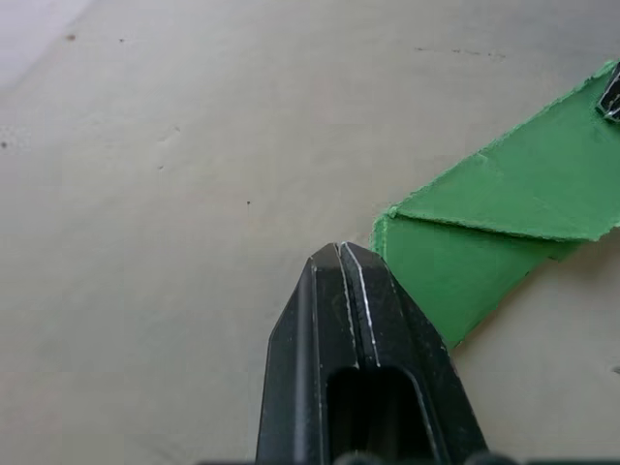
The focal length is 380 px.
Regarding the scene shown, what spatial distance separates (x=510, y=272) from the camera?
0.342ft

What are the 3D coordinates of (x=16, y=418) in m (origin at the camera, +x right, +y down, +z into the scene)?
(-0.064, 0.041, 0.082)

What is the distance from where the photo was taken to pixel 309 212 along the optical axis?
110mm

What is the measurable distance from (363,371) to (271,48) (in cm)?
12.4

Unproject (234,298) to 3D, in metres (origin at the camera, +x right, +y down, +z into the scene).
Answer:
(-0.019, 0.017, 0.097)

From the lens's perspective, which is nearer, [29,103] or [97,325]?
[97,325]

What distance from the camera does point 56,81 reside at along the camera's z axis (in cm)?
13.1

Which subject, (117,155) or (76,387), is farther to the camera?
(117,155)

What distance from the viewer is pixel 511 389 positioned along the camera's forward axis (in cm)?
9.1

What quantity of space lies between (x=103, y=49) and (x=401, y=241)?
12.8cm

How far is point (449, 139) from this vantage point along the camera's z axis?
0.12 m

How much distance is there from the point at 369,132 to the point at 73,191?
9.2 centimetres

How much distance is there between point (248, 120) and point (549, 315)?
0.346 ft

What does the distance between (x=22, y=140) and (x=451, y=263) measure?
13.5 centimetres

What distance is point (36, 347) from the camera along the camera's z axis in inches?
3.51

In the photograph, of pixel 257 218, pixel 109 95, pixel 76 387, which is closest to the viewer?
pixel 76 387

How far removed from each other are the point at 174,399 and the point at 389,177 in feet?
0.27

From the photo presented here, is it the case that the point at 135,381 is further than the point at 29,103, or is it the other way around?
the point at 29,103

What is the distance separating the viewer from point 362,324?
0.06 metres

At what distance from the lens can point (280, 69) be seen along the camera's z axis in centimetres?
13.7

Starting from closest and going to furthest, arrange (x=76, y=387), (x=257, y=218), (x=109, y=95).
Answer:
(x=76, y=387) < (x=257, y=218) < (x=109, y=95)

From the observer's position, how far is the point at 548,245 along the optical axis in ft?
0.36

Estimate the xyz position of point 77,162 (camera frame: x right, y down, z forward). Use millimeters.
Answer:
(-71, -21, 115)
